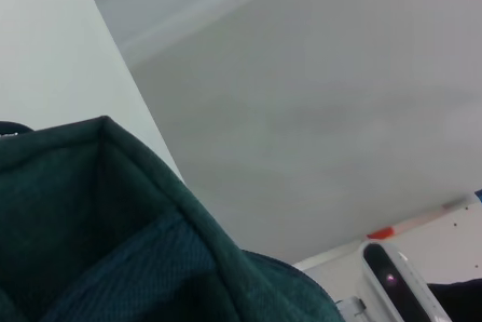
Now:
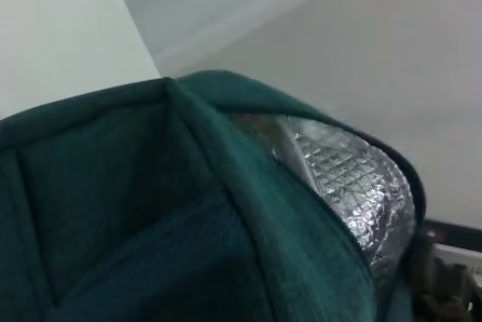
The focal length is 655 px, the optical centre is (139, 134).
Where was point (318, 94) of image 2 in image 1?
[285, 78]
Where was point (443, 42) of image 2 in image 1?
[405, 27]
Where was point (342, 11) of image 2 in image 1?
out of view
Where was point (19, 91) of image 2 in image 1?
out of view
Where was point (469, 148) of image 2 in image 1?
[430, 130]
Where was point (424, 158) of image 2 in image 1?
[387, 139]
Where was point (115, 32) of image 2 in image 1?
[79, 22]
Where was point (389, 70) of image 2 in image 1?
[353, 55]
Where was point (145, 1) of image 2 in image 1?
out of view
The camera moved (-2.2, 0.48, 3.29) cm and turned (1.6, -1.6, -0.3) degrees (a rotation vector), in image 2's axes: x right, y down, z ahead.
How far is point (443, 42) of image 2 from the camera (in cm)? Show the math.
Match in image 1: (405, 27)
Lens distortion: small
With the camera's turn undone = (405, 27) rotated by (-1.6, 1.6, 0.3) degrees = (426, 46)
Disparity in x = 426 - 443 = -17 px
Pixels from centre = 426 - 139 = 287 px
Depth = (focal length · move right - pixels from centre · move ahead) / disparity = (655 · (-2.2) - 287 · 3.29) / (-17) = (-1441 - 944.23) / (-17) = -2385.23 / (-17) = 140.3 cm
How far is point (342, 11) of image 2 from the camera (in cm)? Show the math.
Match in image 1: out of view, so can't triangulate
Depth by eye ≈ 141.7 cm
